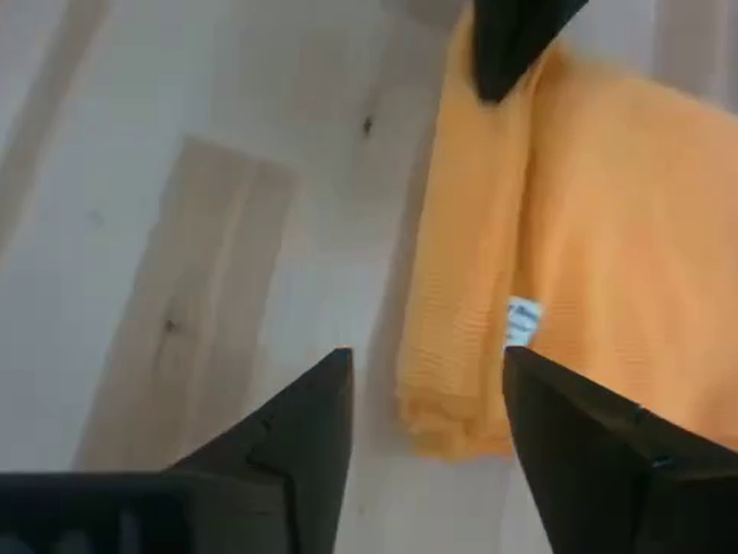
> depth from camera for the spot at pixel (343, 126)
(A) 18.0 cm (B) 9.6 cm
A
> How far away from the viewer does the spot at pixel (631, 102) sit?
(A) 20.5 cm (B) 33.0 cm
A
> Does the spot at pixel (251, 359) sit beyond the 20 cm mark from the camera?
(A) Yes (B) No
B
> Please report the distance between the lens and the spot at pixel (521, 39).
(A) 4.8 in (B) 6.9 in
B
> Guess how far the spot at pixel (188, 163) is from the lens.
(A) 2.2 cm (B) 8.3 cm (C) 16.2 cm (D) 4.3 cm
C
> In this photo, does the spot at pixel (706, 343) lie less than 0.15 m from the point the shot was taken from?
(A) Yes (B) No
B
